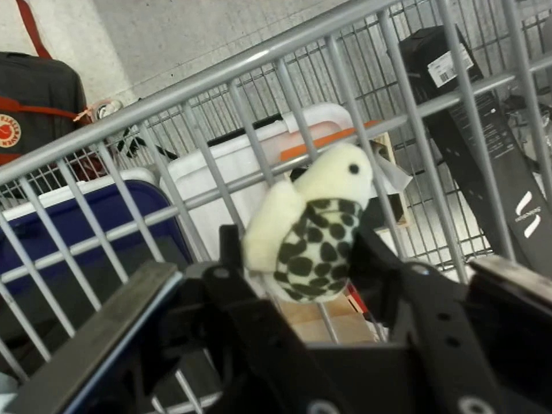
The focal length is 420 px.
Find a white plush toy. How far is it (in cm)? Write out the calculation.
Location: (301, 232)
Opposite edges: (261, 206), (355, 232)
Apparent size = √((355 − 261)² + (232 − 206)²) = 98 px
Real size ≈ 3.6 cm
Distance = focal length × real size ÷ apparent size = 420 × 3.6 ÷ 98 = 15.4 cm
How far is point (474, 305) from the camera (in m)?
0.109
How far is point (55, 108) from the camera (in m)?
0.852
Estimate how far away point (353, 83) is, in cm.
82.7
